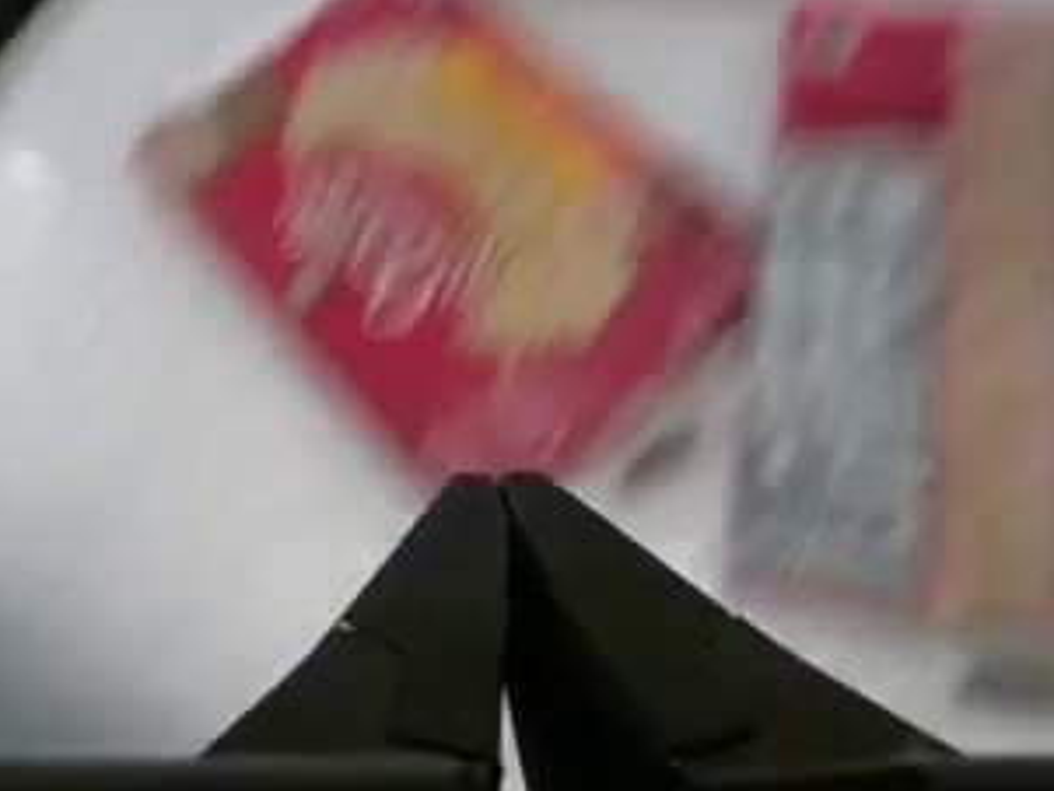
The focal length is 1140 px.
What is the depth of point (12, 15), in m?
0.382
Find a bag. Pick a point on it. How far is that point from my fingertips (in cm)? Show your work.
Where the fingertips would meet: at (499, 542), depth: about 11.0 cm
Bag: at (474, 229), depth: about 28.8 cm
Forward = object depth - fingertip depth = 28.8 - 11.0 = 17.8 cm
Right of the fingertips: about 1.0 cm
Down from the fingertips: about -4.8 cm
Distance = sqrt(forward^2 + right^2 + down^2) = sqrt(17.8^2 + 1.0^2 + (-4.8)^2) = 18.5 cm
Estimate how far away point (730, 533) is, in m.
0.245
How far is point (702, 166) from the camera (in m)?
0.293
